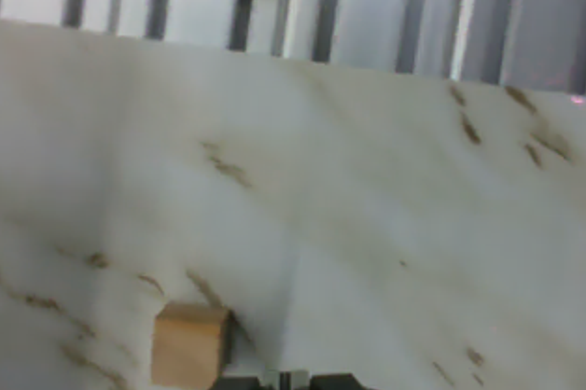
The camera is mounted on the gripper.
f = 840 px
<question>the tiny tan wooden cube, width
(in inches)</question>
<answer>About 1.3 in across.</answer>
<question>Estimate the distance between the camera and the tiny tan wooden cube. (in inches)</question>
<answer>That's 14.8 in.</answer>
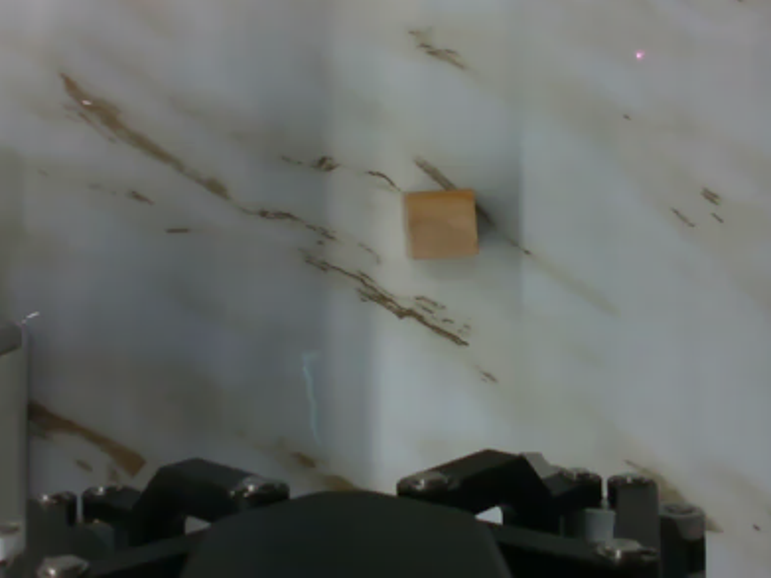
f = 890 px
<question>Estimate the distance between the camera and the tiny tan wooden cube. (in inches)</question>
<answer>That's 15.7 in.</answer>
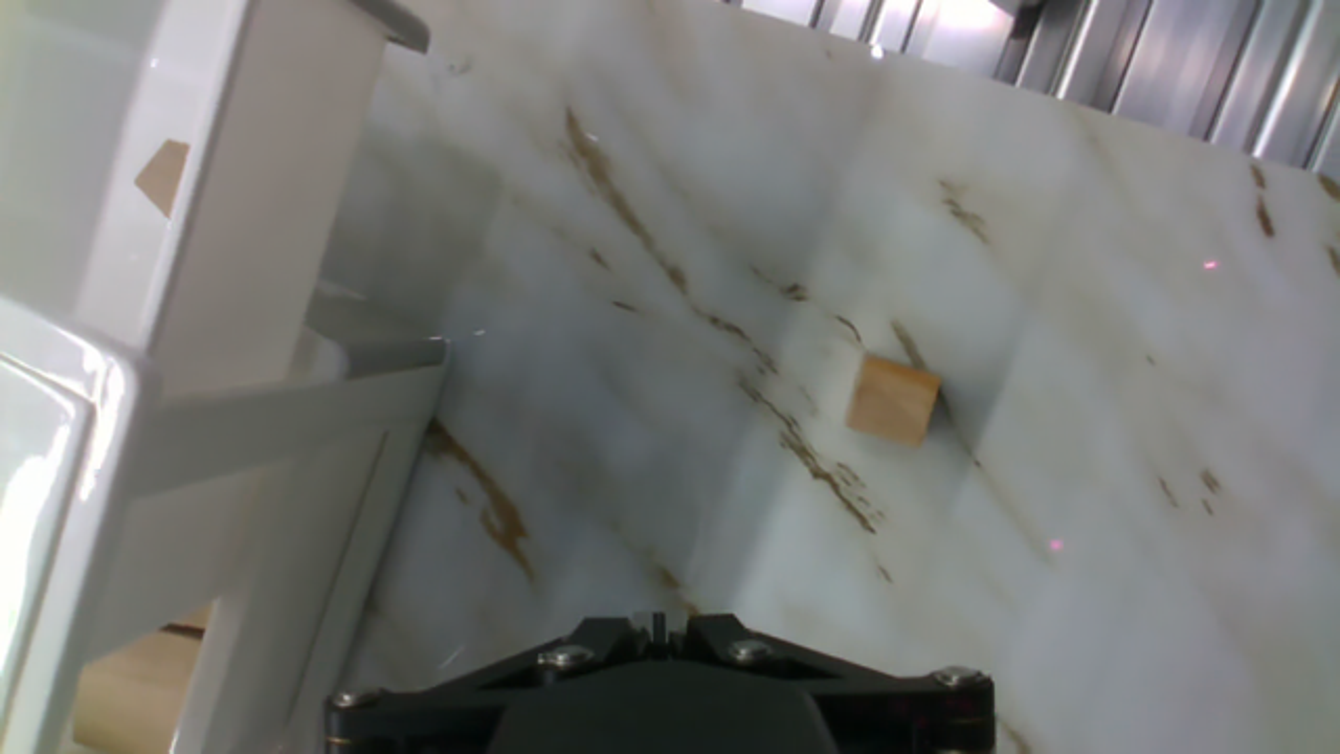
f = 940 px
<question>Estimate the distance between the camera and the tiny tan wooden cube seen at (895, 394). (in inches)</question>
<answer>That's 15.0 in.</answer>
